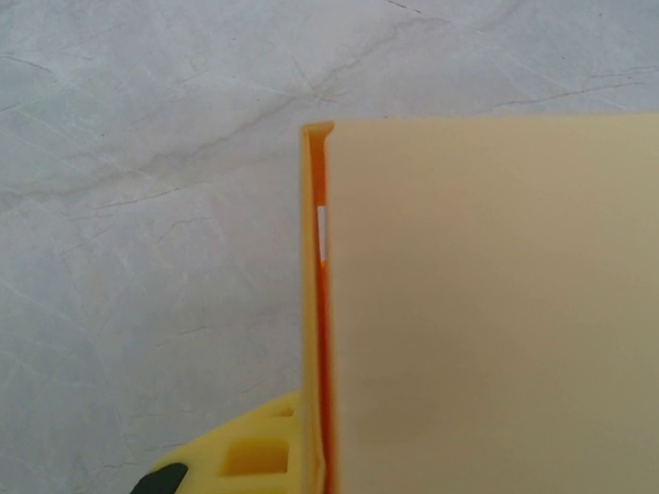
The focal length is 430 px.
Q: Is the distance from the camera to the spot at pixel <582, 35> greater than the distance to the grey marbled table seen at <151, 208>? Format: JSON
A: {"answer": true}
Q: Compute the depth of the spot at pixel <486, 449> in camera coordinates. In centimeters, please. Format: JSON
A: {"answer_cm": 4.2}
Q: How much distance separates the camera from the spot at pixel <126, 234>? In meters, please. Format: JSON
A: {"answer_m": 0.157}
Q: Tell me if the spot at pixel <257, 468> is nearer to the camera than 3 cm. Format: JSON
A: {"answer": false}
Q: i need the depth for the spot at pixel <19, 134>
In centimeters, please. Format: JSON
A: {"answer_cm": 17.8}
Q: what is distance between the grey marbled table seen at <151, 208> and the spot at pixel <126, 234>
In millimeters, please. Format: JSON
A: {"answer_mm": 13}
